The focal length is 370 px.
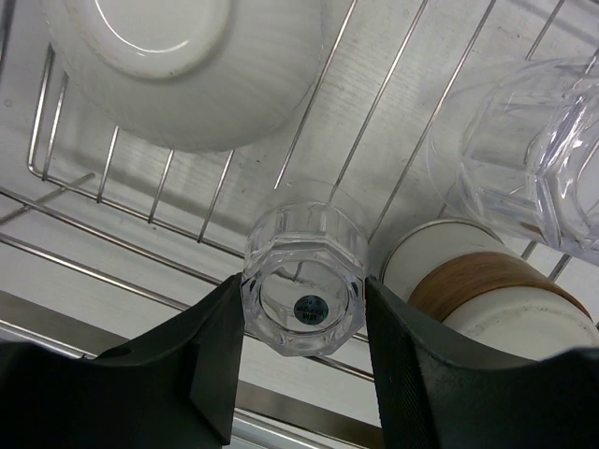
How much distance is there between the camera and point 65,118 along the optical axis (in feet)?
0.704

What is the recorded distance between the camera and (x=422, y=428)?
0.067 meters

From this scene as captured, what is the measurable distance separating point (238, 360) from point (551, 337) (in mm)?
109

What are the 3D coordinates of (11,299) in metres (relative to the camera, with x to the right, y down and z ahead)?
(-0.112, 0.026, 0.138)

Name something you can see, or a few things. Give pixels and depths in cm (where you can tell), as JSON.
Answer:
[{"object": "small clear glass", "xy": [303, 281]}, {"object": "cup", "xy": [487, 289], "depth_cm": 13.6}, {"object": "white bowl", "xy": [150, 57], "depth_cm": 12.1}]

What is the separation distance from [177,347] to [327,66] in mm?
180

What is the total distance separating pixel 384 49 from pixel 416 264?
0.121 m

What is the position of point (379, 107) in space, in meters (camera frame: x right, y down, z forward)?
(0.042, -0.072, 0.213)

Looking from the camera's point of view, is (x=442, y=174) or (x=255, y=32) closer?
(x=255, y=32)

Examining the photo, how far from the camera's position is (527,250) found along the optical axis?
239 millimetres

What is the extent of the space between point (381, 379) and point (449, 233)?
0.346 feet

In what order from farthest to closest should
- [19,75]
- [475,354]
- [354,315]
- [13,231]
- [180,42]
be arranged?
[13,231] > [19,75] > [354,315] > [180,42] > [475,354]

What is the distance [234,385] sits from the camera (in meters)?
0.113

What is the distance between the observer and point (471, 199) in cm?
16.4

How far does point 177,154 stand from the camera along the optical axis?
22.0cm

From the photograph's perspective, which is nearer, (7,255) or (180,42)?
(180,42)

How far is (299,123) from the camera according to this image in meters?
0.216

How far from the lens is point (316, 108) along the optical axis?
0.213m
